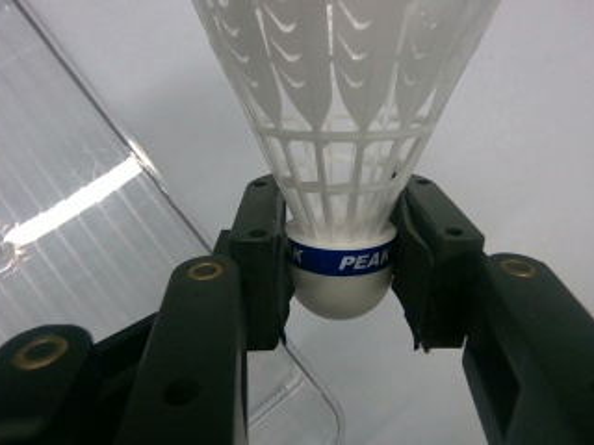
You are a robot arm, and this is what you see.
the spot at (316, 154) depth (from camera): 67 mm
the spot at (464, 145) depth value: 206 mm
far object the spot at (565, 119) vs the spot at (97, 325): the spot at (565, 119)
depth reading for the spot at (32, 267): 179 mm
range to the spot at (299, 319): 185 mm
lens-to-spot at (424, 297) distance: 77 mm
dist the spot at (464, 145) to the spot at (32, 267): 213 mm
